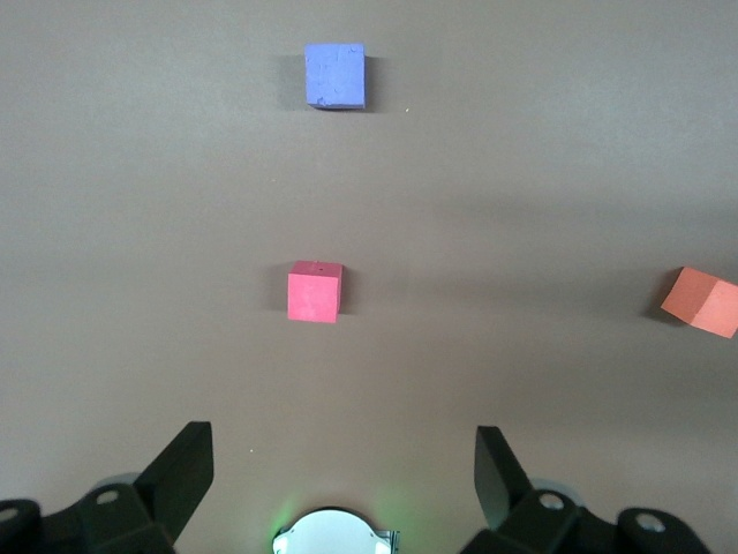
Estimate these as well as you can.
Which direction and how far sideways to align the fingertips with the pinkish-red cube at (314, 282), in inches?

Left 2.4 in.

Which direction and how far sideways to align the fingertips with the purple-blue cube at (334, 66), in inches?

Left 1.2 in.

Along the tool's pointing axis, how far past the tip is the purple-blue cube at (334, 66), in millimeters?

324 mm.

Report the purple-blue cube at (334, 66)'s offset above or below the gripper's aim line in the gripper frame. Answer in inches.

Up 10.2 in.

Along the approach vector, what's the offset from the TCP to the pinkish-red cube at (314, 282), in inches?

14.7 in.

